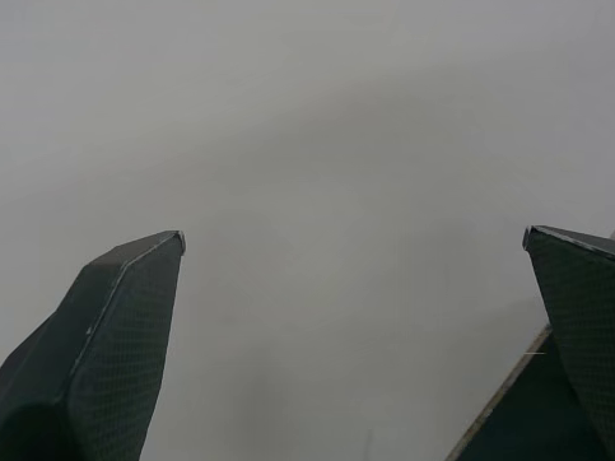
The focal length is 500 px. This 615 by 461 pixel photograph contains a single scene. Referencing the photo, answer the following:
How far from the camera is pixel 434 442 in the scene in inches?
4.45

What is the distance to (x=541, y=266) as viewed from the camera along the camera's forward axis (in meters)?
0.097

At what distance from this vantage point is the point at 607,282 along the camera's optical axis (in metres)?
0.075

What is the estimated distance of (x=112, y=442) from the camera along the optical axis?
0.064 metres

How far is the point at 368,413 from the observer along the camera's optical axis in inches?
4.60

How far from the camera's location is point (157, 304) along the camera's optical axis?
8.3cm

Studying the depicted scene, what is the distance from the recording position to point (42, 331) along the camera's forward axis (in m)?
0.063

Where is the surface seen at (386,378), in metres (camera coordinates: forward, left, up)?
(0.118, -0.018, -0.034)

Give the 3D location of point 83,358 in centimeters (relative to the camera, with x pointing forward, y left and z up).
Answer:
(5.8, 2.6, -1.5)

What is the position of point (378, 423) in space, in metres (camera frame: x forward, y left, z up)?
(0.116, -0.016, -0.044)

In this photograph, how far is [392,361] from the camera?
11.9cm

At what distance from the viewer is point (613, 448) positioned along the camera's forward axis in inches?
2.93
